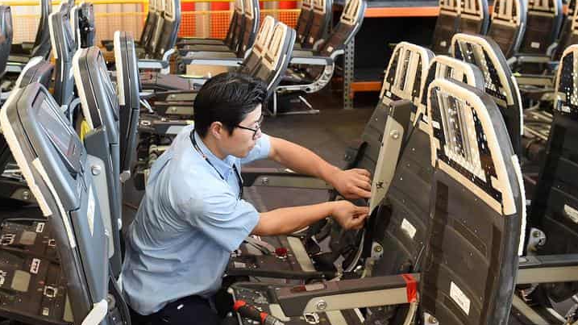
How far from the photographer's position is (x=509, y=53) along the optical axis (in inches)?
268

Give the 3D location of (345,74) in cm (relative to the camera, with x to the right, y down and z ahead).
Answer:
(54, -85, 845)

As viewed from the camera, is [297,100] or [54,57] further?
[297,100]

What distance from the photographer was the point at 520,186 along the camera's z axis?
5.76 feet

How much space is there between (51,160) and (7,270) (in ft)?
3.26

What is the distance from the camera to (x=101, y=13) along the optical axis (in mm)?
9989

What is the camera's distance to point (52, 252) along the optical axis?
2783mm

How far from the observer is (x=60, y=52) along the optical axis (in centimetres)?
435

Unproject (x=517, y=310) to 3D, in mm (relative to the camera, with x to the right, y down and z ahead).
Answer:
(727, 470, 2835)

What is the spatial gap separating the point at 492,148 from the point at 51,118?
0.94 m

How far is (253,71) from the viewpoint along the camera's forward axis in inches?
223

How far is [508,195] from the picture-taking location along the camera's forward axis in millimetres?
1738

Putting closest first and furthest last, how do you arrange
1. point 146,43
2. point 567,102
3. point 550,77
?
point 567,102
point 550,77
point 146,43

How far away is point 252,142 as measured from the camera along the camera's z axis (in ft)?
8.64

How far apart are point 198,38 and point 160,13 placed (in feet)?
3.58

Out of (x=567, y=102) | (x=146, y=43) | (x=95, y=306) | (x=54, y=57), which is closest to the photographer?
(x=95, y=306)

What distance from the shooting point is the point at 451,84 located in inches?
75.5

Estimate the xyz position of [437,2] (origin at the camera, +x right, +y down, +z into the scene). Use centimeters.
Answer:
(154, -166, 916)

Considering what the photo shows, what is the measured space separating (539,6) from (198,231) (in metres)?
5.74

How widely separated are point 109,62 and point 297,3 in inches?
106

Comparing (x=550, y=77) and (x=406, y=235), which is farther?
(x=550, y=77)

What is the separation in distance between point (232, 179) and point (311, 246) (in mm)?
635

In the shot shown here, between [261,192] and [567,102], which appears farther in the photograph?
[261,192]
